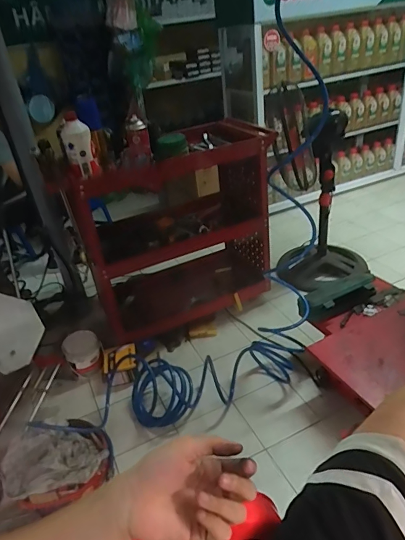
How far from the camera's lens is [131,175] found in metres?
1.274

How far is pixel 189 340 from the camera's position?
60.52 inches

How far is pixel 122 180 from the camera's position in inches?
47.09

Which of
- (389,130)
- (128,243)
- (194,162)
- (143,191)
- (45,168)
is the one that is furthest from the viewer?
(143,191)

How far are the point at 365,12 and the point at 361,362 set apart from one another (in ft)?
5.376

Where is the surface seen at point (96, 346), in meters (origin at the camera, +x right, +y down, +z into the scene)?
(-0.370, 0.265, 1.401)

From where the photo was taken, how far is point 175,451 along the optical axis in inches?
15.01

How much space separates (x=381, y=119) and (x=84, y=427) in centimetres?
209.6

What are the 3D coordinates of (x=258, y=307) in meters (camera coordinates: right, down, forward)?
(0.228, 0.153, 1.649)

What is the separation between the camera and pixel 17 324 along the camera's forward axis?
45.70 inches

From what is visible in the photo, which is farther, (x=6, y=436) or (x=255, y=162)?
(x=255, y=162)

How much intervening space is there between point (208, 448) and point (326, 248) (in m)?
1.525

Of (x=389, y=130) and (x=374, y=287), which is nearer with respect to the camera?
(x=374, y=287)

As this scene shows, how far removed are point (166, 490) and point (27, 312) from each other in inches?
37.19

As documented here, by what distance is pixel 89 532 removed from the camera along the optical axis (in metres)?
0.367

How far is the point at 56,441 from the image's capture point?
109.0 centimetres

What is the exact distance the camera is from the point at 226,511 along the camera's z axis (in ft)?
1.201

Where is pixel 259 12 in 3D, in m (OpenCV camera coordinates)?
(0.228, -1.028, 1.614)

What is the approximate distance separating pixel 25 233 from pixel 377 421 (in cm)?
183.4

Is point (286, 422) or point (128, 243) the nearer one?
point (286, 422)

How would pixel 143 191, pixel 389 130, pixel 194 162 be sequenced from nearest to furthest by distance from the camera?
pixel 194 162, pixel 389 130, pixel 143 191

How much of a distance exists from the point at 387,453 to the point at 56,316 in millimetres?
1424

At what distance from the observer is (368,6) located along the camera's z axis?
1782 millimetres
